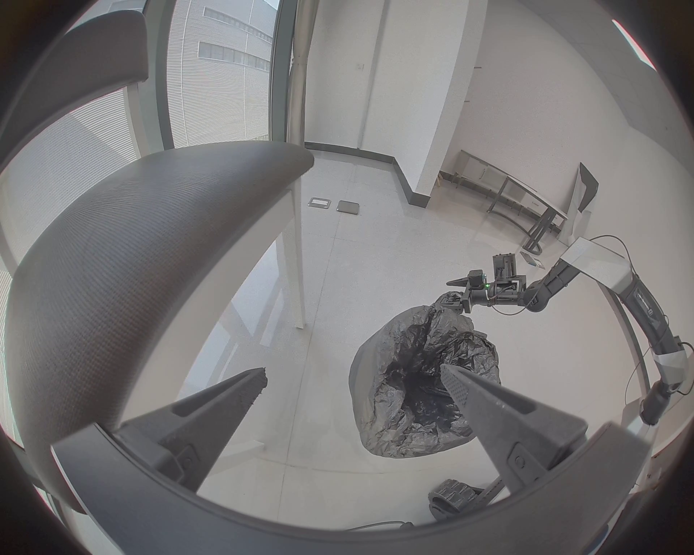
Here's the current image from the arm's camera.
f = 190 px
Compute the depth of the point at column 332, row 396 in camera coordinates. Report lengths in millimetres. 407
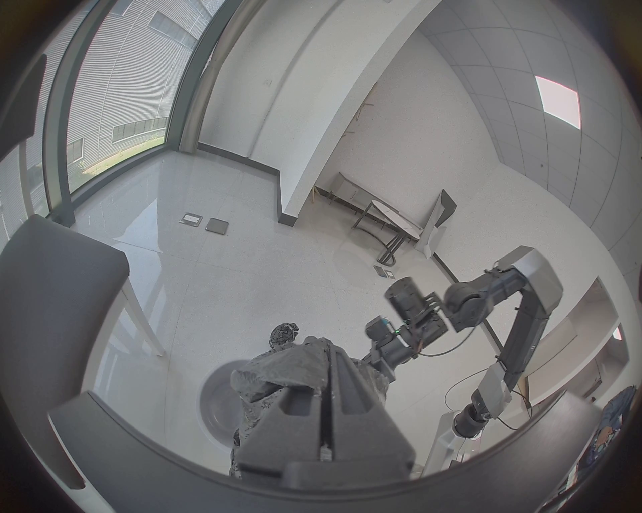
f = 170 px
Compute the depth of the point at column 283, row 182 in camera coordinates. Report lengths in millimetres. 1645
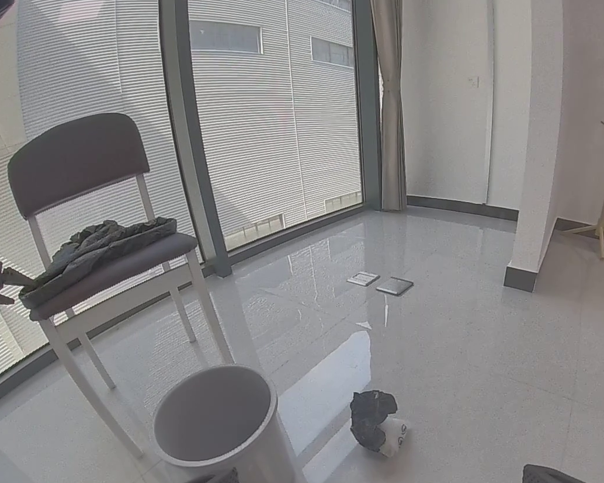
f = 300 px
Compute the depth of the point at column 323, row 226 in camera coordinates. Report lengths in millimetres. 2251
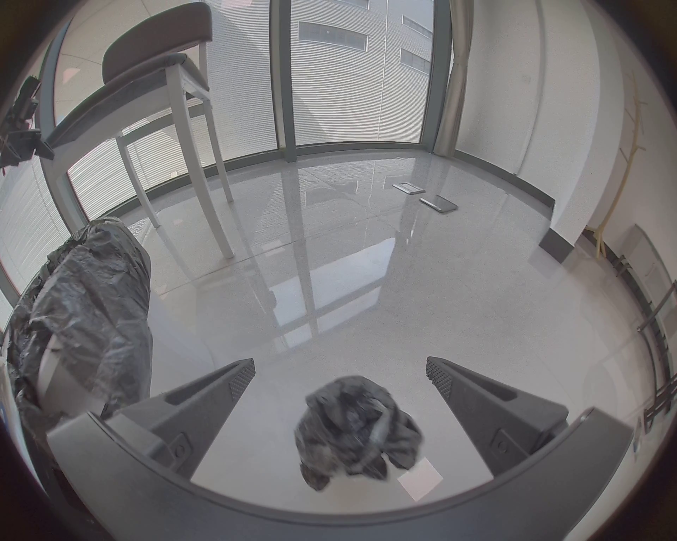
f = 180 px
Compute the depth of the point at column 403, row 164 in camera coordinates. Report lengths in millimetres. 1074
